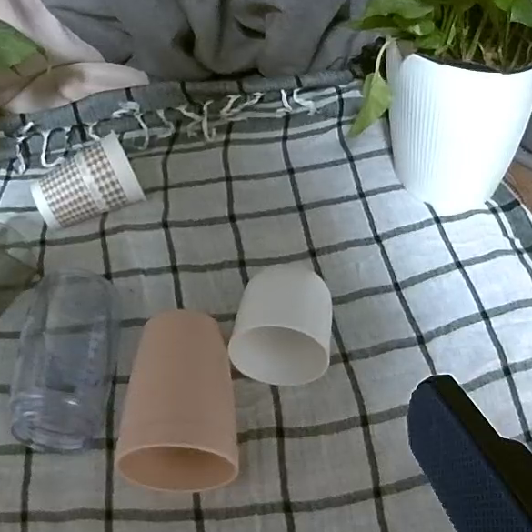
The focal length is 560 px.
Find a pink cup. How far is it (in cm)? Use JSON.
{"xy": [177, 401], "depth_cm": 31.1}
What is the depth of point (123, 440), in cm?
31.4
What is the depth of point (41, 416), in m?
0.330
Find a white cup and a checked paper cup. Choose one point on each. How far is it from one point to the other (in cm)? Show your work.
White cup: pixel (284, 325), depth ≈ 33.9 cm
Checked paper cup: pixel (89, 179), depth ≈ 49.4 cm
Gap in the image plane ≈ 17.8 cm
Depth gap = 49.4 − 33.9 = 15.5 cm
Straight-line distance = √(gap in the image plane² + depth gap²) = √(17.8² + 15.5²) = 23.6 cm
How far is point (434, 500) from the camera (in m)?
0.297
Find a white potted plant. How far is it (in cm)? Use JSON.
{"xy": [458, 125], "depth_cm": 39.7}
